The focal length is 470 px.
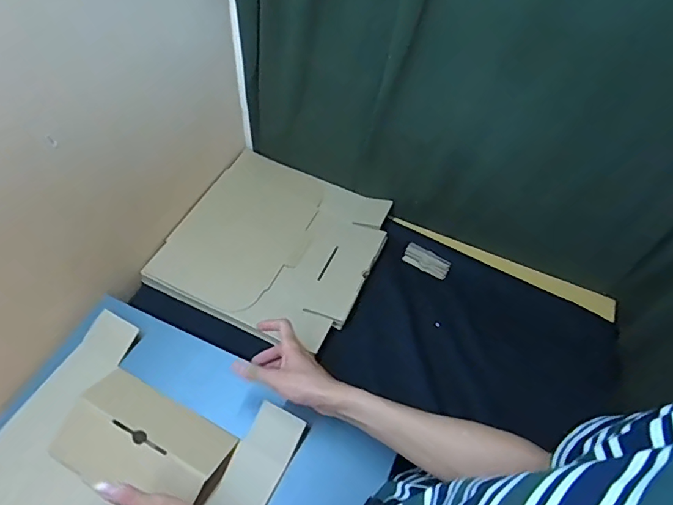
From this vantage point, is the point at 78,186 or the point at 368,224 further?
the point at 368,224

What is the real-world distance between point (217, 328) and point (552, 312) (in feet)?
1.980

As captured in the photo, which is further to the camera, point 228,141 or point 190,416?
point 228,141

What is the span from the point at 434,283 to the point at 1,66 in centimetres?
75.9

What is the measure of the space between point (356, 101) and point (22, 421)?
683 millimetres

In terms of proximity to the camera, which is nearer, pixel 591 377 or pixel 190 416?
pixel 190 416

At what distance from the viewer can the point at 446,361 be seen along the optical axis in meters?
0.809

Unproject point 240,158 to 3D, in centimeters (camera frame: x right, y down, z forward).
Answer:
(-19.8, -19.3, 96.8)

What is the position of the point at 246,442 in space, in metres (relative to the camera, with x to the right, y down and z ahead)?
(-0.119, 0.251, 0.620)

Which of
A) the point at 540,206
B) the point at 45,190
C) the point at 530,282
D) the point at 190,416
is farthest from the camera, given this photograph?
the point at 530,282

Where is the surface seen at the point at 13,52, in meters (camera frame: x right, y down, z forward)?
(-0.455, -0.282, 0.662)

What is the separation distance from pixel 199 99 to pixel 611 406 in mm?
899

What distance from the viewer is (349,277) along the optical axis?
2.783ft

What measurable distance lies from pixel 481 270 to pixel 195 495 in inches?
24.24

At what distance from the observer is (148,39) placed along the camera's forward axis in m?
0.759

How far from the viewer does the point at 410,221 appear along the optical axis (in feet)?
3.181

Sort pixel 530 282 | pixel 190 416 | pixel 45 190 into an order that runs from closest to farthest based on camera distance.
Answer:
pixel 190 416 → pixel 45 190 → pixel 530 282

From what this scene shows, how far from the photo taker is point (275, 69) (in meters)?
0.784

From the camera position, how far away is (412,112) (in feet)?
2.482

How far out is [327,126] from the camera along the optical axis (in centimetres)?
86.7

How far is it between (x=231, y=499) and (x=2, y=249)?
47.8cm

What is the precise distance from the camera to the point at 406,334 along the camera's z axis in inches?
32.12

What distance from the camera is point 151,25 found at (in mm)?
746
